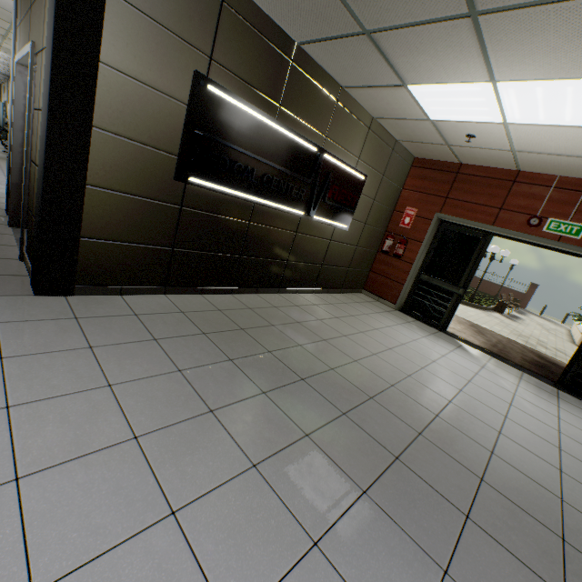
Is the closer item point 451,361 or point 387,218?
point 451,361

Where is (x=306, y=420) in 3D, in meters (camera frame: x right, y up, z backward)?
(0.12, -1.00, -2.26)

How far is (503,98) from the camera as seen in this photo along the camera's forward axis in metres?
3.24

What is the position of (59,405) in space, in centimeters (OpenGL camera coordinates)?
(-137, -68, -172)

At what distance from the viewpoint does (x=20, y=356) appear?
1988 millimetres

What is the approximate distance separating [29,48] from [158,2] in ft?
4.63

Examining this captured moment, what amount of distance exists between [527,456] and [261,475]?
2.64 m

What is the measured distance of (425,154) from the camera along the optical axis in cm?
600

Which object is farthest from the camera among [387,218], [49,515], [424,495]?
[387,218]

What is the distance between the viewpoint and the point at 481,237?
583 cm

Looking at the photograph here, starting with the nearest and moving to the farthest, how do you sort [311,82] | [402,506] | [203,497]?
[203,497], [402,506], [311,82]

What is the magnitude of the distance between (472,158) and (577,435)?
4592 millimetres

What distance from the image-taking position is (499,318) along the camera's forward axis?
1466cm

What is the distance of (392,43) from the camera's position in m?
2.92

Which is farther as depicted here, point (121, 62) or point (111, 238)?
point (111, 238)

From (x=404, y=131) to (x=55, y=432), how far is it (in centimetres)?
603

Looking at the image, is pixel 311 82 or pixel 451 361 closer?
pixel 311 82

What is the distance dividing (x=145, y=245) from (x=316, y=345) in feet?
7.51

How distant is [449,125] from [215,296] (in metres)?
4.27

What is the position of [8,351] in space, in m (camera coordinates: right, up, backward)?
(-1.93, -0.41, -1.99)

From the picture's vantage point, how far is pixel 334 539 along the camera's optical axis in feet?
4.86

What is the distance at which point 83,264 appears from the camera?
2.91 m

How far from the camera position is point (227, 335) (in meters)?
3.16
